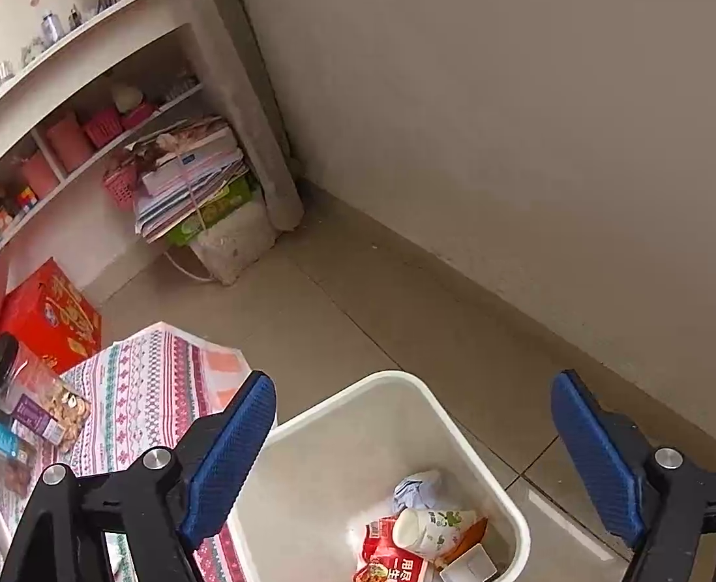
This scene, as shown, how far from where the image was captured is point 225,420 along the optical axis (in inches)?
3.60

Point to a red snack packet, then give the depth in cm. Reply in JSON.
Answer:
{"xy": [393, 570], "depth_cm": 40.8}

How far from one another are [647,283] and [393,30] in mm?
436

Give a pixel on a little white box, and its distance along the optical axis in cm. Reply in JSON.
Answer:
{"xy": [468, 570], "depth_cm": 33.6}

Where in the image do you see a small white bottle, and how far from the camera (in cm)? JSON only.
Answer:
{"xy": [429, 531], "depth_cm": 38.3}

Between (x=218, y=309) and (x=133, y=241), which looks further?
(x=133, y=241)

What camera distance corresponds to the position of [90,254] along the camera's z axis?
1.15 m

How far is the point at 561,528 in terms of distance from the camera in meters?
0.41

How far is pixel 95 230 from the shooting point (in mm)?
1131

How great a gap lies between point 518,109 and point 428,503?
1.564 feet

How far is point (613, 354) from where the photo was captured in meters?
0.44

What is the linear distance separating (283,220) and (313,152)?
0.624 feet

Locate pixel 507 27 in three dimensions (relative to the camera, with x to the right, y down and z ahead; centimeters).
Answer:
(13.6, -25.4, 30.6)

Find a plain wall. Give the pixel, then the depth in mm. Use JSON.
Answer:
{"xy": [611, 107], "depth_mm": 269}

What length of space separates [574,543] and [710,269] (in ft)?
1.23

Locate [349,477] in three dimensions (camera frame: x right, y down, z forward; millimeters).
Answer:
(-15, 217, 433)

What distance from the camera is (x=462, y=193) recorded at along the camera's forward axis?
0.54m

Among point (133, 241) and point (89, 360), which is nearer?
point (89, 360)

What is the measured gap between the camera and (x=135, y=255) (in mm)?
1244

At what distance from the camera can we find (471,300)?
2.273ft

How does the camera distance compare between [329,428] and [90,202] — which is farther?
[90,202]
